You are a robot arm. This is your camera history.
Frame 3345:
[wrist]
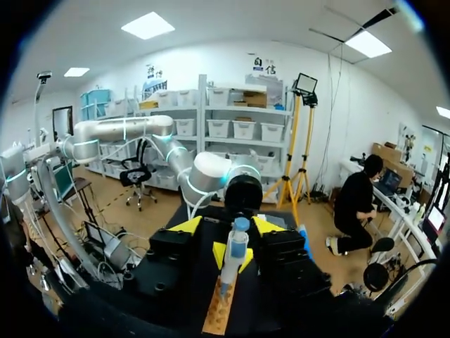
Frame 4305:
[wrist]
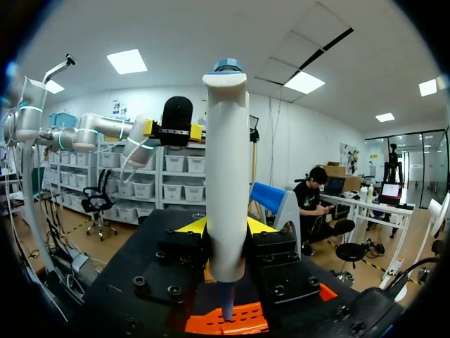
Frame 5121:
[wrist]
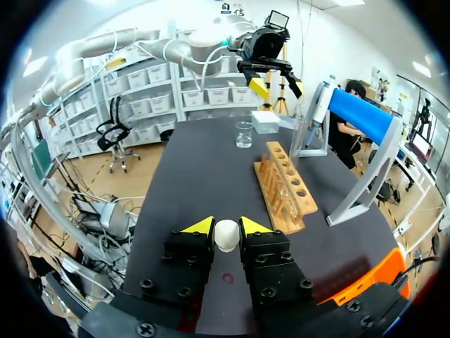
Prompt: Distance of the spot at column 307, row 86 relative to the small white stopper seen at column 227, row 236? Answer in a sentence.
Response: The distance is about 2.96m.

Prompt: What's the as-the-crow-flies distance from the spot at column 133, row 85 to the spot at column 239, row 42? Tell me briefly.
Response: Somewhere around 1.94m.

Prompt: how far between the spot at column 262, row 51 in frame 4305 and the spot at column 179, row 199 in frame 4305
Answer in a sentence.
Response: The distance is about 2.42m.

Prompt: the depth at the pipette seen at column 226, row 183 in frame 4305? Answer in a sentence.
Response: It's about 0.08m away.

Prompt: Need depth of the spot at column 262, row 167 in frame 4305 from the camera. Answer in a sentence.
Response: It's 2.84m away.

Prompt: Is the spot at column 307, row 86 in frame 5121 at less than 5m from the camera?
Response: Yes

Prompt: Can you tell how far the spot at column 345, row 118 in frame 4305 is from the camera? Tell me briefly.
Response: Around 3.18m.

